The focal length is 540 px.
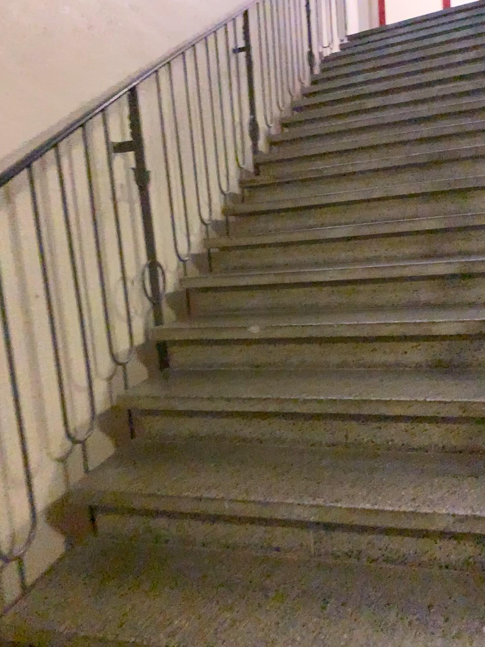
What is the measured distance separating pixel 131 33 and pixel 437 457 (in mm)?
2002

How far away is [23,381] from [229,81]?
2370 mm

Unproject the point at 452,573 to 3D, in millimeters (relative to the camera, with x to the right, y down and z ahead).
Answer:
(478, 583, 1219)

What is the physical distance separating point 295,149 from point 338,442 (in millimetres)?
2336

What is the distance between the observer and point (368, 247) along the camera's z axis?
88.3 inches

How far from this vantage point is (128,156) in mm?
2176

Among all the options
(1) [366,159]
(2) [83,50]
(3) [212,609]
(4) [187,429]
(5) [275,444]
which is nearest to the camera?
(3) [212,609]

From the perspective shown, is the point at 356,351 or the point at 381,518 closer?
the point at 381,518

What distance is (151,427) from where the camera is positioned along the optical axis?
1786 millimetres

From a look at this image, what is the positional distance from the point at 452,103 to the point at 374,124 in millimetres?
488

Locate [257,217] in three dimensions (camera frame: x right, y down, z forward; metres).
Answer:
(0.09, -0.52, 2.83)

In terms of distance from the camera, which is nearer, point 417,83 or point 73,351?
point 73,351

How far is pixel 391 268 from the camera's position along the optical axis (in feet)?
6.80

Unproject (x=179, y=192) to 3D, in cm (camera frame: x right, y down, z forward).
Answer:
(-30, -59, 257)

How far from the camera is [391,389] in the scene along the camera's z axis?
160 cm

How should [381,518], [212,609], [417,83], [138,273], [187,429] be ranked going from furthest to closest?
[417,83] → [138,273] → [187,429] → [381,518] → [212,609]

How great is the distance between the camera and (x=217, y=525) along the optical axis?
143cm

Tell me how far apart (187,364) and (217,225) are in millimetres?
1060

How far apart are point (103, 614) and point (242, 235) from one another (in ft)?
6.10

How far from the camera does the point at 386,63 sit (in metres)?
4.42

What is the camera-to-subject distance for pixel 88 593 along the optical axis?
4.14ft

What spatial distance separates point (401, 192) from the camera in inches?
102

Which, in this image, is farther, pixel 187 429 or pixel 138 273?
pixel 138 273
